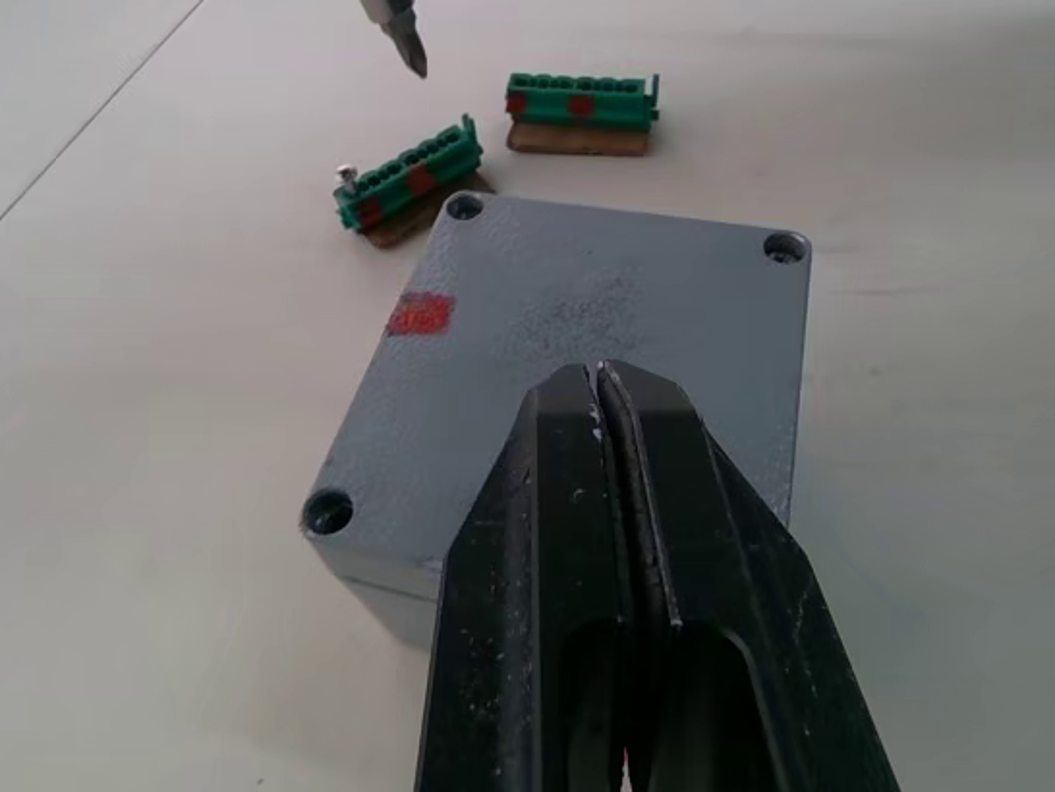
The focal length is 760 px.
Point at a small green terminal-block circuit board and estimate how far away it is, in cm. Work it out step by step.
Pixel: (368, 201)
Opposite edges: (340, 215), (477, 138)
Apparent span = √((477 - 340)² + (215 - 138)²) = 157 px
Actual span ≈ 4.4 cm
Depth = focal length × actual span / apparent span = 760 × 4.4 / 157 = 21.3 cm
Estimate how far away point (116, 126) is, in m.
0.258
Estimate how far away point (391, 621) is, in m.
0.127
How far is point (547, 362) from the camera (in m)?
0.122
